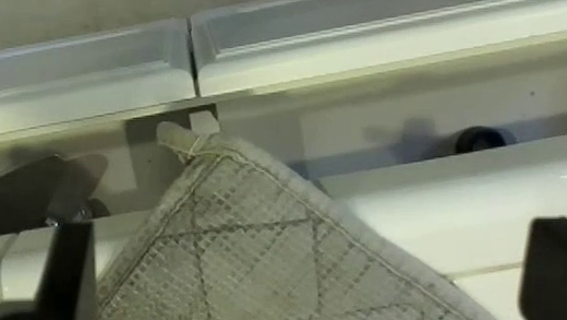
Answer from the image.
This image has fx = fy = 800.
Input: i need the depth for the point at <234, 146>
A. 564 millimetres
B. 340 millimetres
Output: B.
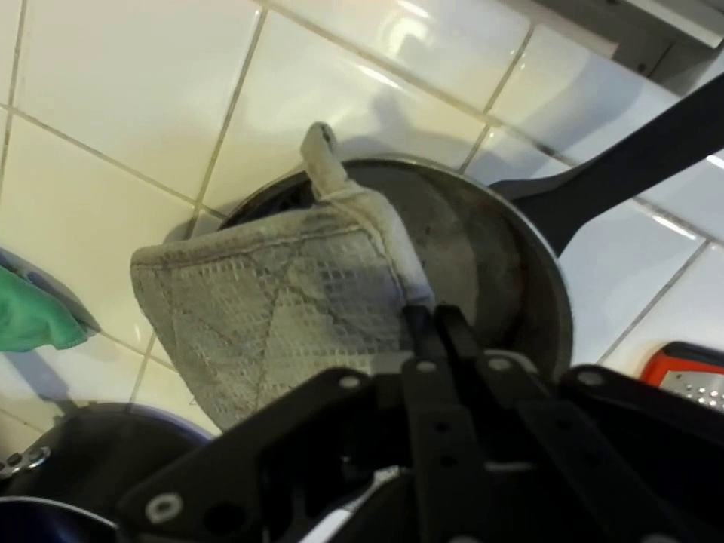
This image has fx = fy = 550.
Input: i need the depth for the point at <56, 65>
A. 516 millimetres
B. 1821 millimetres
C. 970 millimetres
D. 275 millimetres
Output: D.
